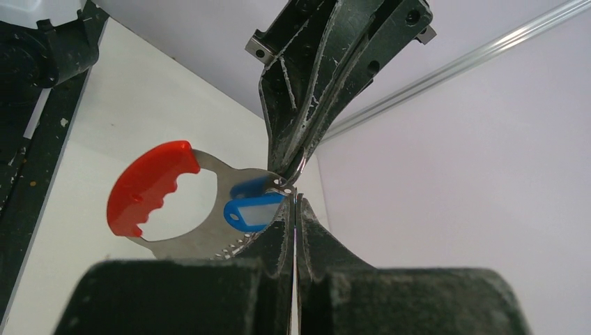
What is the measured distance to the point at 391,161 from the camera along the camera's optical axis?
0.884m

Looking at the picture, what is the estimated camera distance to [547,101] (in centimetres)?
68.9

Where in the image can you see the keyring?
[203, 243]

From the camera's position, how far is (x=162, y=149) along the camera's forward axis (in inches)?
5.79

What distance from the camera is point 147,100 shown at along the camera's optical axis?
554 millimetres

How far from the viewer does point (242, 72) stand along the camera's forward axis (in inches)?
31.14

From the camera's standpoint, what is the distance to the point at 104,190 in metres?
0.427

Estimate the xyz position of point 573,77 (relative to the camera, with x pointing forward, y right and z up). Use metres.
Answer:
(0.673, 0.624, 0.203)

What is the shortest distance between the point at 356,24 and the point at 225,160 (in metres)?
0.547

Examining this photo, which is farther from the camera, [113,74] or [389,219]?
[389,219]

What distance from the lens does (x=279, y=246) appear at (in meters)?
0.084

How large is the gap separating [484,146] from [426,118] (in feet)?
0.575

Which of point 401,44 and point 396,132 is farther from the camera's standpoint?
point 396,132

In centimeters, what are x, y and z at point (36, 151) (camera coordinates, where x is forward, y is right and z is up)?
(38.7, -34.1, 2.1)

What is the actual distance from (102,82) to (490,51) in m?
0.904

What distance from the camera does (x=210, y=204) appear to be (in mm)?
580

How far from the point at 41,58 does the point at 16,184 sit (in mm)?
161

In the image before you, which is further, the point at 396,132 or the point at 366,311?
the point at 396,132
